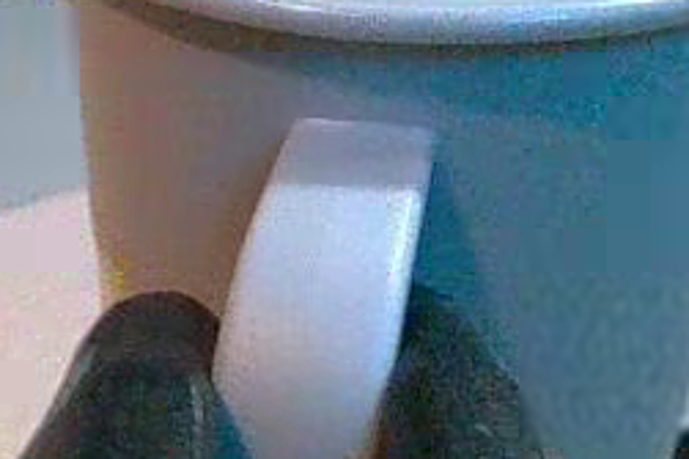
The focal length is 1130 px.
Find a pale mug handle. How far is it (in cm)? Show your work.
Pixel: (322, 270)
Edges: (219, 353), (386, 383)
Size in pixels = √((386 − 219)² + (383 − 353)²) = 170 px
True size ≈ 1.2 cm
Distance = focal length × true size ÷ size in pixels = 1130 × 1.2 ÷ 170 = 8.0 cm
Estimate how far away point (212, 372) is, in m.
0.079
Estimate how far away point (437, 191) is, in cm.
9.6
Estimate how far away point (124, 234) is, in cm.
12.1
